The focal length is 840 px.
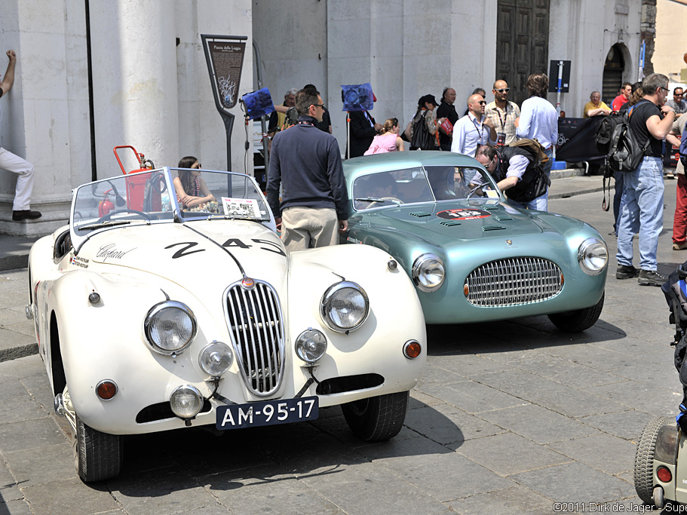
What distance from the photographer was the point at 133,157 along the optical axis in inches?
433

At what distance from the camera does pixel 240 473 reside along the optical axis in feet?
13.7

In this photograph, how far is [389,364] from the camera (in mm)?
4194

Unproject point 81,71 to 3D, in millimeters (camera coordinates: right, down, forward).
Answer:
(-3297, -2347, 10638)

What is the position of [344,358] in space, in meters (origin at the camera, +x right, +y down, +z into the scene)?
(0.00, 0.49, 4.12)

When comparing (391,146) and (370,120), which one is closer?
(391,146)

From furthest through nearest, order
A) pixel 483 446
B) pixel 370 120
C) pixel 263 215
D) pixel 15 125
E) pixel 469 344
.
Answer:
1. pixel 370 120
2. pixel 15 125
3. pixel 469 344
4. pixel 263 215
5. pixel 483 446

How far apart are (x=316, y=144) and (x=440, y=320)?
166 centimetres

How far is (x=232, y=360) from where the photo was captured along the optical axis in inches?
153

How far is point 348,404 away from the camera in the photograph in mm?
4664

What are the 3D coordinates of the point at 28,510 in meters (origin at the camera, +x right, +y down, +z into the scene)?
(-1.41, 1.13, 3.77)

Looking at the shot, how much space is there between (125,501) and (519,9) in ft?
59.3

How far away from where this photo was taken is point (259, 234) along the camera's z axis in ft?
15.9

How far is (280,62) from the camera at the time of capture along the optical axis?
18684mm

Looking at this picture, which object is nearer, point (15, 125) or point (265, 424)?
point (265, 424)

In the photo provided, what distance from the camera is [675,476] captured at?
326 centimetres

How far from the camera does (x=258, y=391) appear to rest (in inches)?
155

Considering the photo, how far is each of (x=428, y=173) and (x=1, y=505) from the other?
475 centimetres

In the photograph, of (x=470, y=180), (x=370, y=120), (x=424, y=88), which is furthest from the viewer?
(x=424, y=88)

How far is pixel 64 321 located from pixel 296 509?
53.6 inches

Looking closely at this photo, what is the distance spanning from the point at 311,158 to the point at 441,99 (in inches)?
386

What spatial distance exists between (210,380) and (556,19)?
19.1m

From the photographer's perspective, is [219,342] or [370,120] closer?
[219,342]
